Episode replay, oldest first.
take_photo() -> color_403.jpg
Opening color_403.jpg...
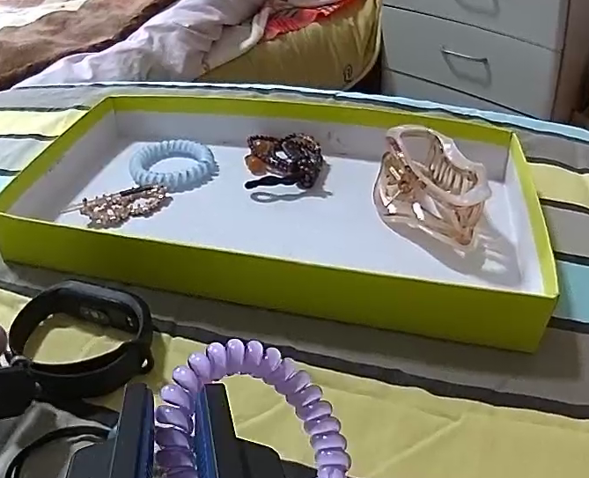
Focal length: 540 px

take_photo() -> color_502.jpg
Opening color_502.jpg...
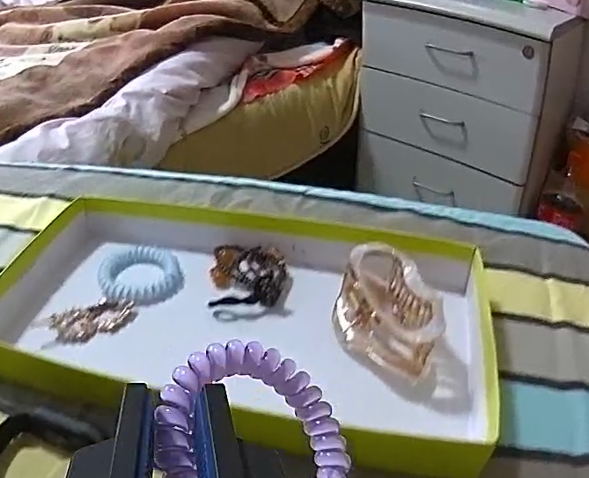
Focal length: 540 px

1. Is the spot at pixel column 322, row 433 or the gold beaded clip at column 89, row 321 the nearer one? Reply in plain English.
The spot at pixel column 322, row 433.
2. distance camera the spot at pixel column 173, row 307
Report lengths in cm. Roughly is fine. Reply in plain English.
I'd say 31 cm.
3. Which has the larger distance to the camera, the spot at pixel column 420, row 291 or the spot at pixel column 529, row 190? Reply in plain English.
Looks like the spot at pixel column 529, row 190.
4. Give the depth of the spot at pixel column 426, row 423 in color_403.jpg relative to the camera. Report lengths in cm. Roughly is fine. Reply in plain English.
It's 19 cm away.
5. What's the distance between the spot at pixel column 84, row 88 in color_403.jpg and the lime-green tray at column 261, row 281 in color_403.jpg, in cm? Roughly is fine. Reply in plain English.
Approximately 33 cm.
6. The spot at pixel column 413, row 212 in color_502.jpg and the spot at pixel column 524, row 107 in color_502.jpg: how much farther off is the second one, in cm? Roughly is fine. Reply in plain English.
47 cm more distance.
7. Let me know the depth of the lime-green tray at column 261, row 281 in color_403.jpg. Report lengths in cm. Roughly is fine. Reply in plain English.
Somewhere near 23 cm.
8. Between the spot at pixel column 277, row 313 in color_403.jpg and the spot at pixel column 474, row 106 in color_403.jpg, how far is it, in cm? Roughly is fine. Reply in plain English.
Somewhere around 91 cm.
